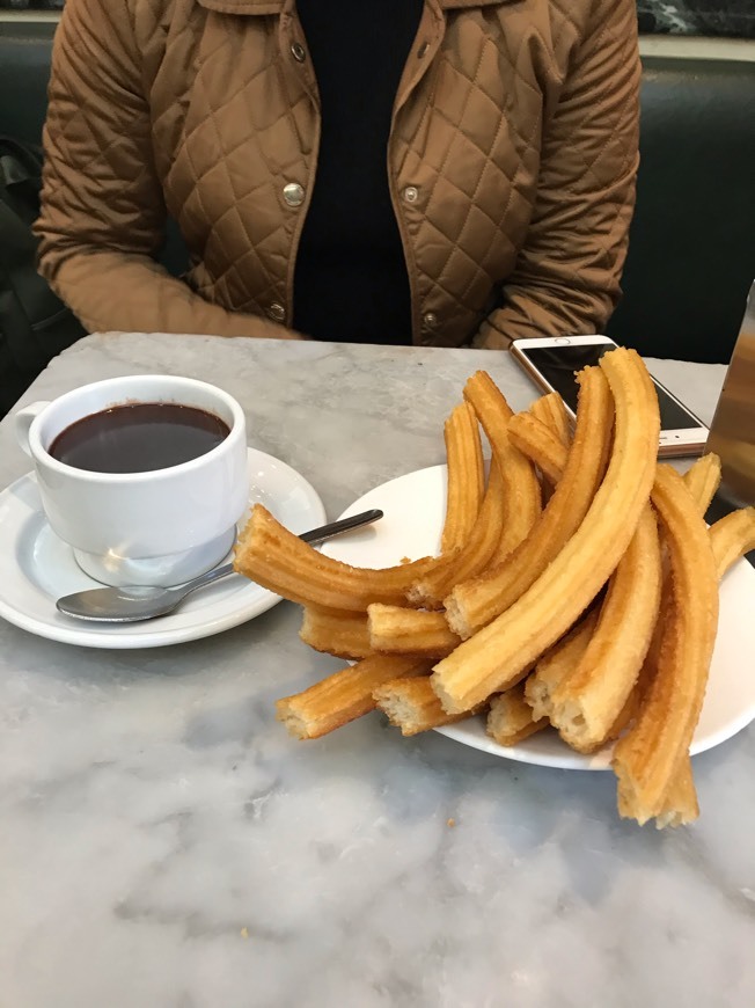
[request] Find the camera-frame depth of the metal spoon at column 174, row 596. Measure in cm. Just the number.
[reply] 47.7
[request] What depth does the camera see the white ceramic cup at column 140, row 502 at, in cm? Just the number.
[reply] 45.9
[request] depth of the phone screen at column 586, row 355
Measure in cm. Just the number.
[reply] 68.0
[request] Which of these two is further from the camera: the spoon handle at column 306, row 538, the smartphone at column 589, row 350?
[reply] smartphone
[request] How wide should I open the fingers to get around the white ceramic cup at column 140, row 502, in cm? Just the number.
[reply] 8.7
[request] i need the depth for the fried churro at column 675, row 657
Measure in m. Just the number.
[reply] 0.410
